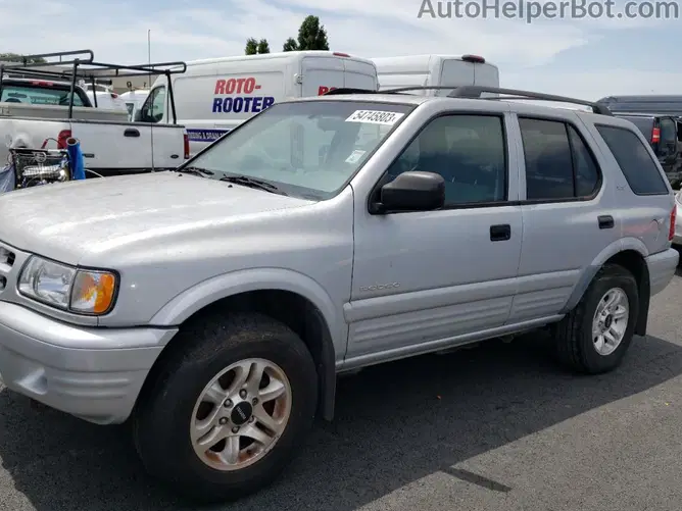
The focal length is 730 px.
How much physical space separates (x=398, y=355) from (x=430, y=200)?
887 mm

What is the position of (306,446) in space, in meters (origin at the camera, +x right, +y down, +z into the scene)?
(-0.17, 0.96, 3.69)

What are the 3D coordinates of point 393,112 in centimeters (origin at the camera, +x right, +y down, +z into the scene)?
(28, -76, 389)

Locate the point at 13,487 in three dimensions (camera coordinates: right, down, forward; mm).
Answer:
(-1388, 983, 3055)

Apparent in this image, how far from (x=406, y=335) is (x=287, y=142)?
126cm

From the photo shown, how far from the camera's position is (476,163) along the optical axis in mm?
4141

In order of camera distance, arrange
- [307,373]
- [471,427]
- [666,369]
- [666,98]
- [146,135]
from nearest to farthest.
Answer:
[307,373] < [471,427] < [666,369] < [146,135] < [666,98]

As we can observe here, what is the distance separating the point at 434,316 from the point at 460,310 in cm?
21

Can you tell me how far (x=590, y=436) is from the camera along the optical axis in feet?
13.4

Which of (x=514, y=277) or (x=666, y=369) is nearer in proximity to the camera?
(x=514, y=277)

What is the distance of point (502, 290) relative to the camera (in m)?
4.18

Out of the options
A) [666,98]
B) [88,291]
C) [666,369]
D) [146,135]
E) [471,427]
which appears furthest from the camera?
[666,98]

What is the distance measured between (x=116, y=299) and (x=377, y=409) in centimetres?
197

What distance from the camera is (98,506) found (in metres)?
2.97

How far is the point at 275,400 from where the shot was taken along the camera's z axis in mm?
3182

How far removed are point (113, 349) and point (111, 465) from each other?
895 mm

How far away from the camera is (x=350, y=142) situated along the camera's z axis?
3.82 meters

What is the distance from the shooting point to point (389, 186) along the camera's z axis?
11.2 ft

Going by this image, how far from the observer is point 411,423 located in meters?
4.06

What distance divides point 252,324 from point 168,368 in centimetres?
40

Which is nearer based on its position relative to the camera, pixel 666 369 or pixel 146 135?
pixel 666 369

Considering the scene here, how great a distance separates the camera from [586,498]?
340 cm
